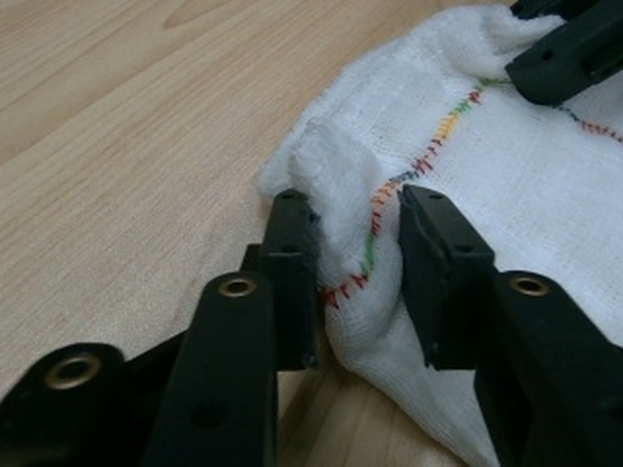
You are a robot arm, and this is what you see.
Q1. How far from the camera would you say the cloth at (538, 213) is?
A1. 0.102 meters

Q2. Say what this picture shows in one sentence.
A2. Black gripper jaws are positioned around a fold of white cloth with colourful stitching on a wood-grain surface.

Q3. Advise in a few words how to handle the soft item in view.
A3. Pinch a fold and lift gently.

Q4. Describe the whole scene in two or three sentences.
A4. A white cloth with a line of multicoloured stitching lies on a light wood-grain surface. Black gripper jaws in the foreground are around a bunched-up fold of the cloth. Part of another black gripper or tool is at the cloth near the top right.

